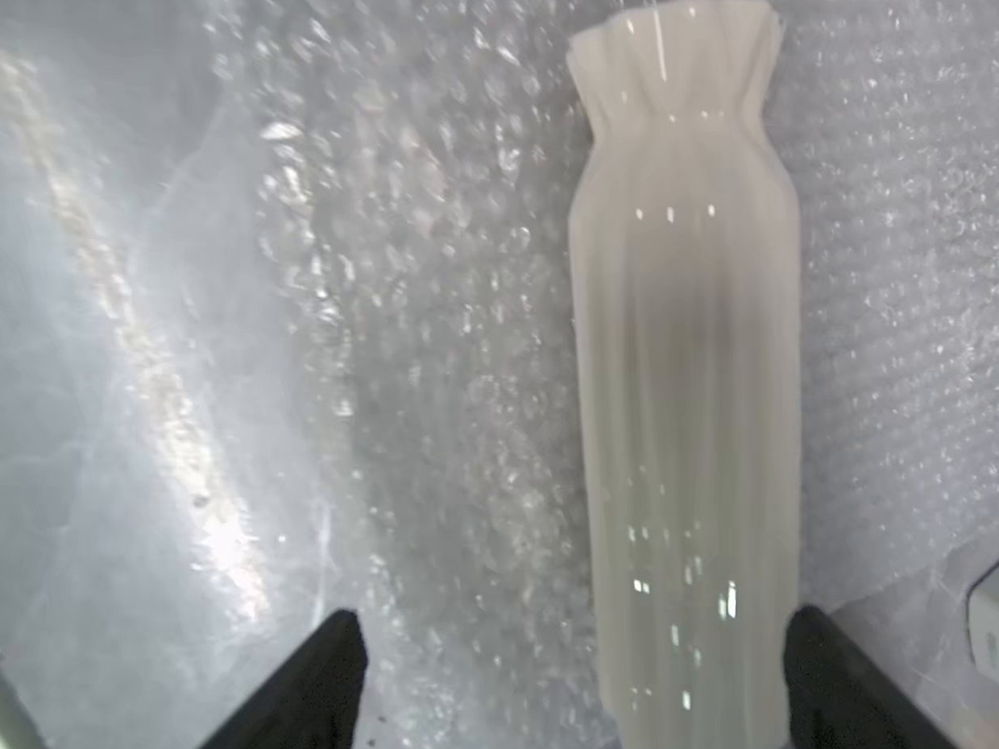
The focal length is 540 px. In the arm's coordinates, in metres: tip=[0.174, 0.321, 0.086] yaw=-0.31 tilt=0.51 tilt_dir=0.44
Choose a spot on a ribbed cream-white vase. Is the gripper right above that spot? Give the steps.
Ribbed cream-white vase: pixel (684, 361)
Where the gripper would land: (465, 475)
Error right in the picture: about 0.045 m
Error up in the picture: about 0.039 m
Picture right, in the arm's axes = (cos(yaw), sin(yaw)) = (cos(-0.31), sin(-0.31)) = (0.952, -0.305)
Picture up, in the arm's axes = (-sin(yaw), cos(yaw)) = (0.305, 0.952)
Move = error right * picture right + error up * picture up = 0.045 * (0.952, -0.305) + 0.039 * (0.305, 0.952) = (0.055, 0.023) m
Target = tip + move = (0.174, 0.321) + (0.055, 0.023) = (0.229, 0.344) m
Length of the move = sqrt(0.055^2 + 0.023^2) = 0.060 m
Lined up (within 0.02 m)? 0.060 >= 0.02, so no
